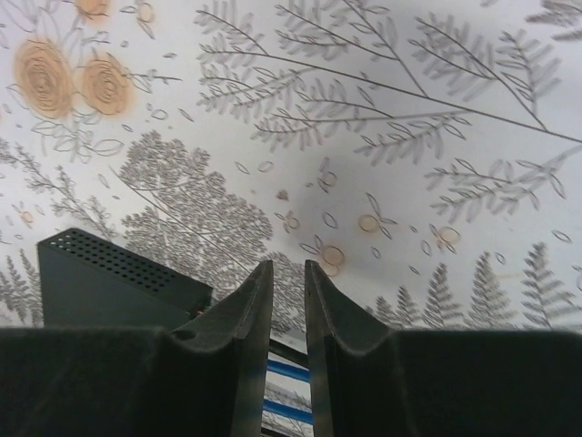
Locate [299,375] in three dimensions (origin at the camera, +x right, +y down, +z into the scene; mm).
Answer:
(5, 85, 199)

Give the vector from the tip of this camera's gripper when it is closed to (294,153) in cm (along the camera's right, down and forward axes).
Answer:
(0.3, -5.0, 0.9)

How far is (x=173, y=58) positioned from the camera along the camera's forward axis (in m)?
0.161

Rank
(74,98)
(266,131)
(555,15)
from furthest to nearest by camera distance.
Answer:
1. (74,98)
2. (266,131)
3. (555,15)

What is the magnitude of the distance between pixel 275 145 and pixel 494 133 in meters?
0.087

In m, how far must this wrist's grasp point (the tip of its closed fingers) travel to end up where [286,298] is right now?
0.043

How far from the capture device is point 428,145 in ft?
0.459

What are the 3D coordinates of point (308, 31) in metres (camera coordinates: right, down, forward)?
(0.007, -0.075, 0.139)

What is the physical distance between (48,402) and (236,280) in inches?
6.48

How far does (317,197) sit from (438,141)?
0.055 m

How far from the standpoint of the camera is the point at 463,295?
0.514 feet

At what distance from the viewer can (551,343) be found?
0.034m

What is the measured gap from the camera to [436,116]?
5.34 inches

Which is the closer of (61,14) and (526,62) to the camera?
(526,62)

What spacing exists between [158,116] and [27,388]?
0.163 metres

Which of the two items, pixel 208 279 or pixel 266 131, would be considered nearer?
pixel 266 131

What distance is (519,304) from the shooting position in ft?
0.493

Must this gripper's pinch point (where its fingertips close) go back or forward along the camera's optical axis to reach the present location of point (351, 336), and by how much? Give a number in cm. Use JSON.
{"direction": "back", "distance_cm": 7.6}

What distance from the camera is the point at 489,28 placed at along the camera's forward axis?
0.397ft

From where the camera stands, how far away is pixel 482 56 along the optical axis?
12.4 cm

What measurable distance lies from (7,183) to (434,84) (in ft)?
0.833

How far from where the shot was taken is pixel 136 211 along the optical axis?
0.199 meters

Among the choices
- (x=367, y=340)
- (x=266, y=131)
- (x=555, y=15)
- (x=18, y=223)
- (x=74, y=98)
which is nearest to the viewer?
(x=367, y=340)

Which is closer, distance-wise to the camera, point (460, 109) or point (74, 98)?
point (460, 109)

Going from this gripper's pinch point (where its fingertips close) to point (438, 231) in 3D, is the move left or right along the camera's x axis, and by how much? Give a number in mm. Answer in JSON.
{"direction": "right", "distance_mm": 64}

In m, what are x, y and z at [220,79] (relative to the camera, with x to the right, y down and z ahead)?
(-0.031, -0.063, 0.157)
